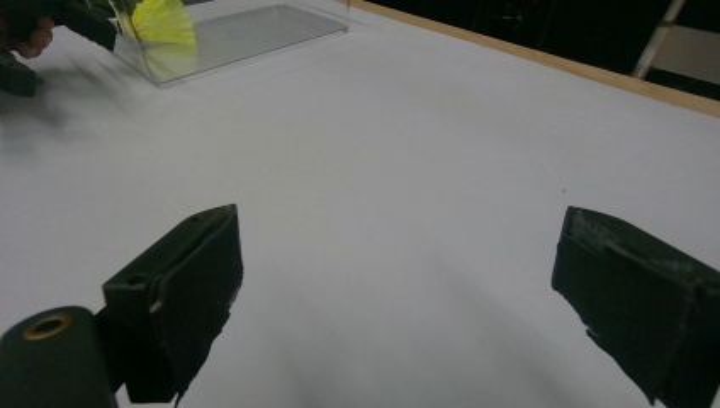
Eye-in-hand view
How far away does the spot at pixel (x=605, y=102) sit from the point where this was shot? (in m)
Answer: 0.334
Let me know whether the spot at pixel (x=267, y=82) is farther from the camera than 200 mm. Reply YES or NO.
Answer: YES.
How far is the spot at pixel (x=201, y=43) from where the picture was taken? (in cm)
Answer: 41.7
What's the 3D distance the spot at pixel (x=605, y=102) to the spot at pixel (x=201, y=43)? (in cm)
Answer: 42.2
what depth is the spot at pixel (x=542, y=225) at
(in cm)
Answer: 22.1
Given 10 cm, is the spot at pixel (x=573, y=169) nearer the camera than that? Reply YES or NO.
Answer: NO.
